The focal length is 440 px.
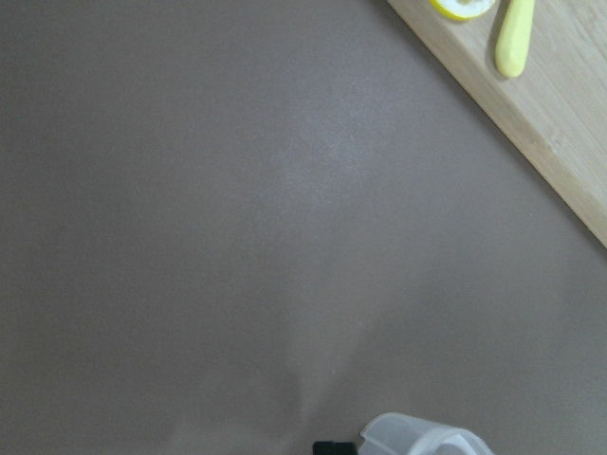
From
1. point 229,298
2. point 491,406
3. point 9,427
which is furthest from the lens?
point 491,406

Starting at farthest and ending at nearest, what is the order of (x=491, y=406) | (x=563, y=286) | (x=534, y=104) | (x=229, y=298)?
(x=563, y=286) → (x=534, y=104) → (x=491, y=406) → (x=229, y=298)

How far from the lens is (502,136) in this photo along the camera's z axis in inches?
10.45

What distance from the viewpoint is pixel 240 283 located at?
169 millimetres

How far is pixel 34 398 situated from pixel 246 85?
0.13 m

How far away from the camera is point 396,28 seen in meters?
0.23

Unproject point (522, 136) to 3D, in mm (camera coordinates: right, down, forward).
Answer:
(128, -55, 259)

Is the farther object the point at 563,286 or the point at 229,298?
the point at 563,286

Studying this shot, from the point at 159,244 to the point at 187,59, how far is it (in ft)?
0.23

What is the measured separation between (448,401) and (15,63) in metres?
0.23

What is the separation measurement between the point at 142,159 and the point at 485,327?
193 mm

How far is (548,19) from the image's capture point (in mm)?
274

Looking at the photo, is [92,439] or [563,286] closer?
[92,439]

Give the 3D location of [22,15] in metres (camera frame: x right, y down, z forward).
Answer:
(-0.090, -0.069, 0.140)

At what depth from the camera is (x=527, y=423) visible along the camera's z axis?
250 millimetres

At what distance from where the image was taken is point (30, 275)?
13.4 cm

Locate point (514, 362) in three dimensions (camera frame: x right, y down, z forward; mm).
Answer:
(119, 75, 250)

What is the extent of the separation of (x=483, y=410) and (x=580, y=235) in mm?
149

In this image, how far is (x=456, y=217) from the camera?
0.24 metres

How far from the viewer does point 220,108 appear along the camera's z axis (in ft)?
0.56

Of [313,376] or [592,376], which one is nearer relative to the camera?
[313,376]

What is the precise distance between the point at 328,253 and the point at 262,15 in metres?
0.10

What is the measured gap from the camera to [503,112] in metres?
0.25
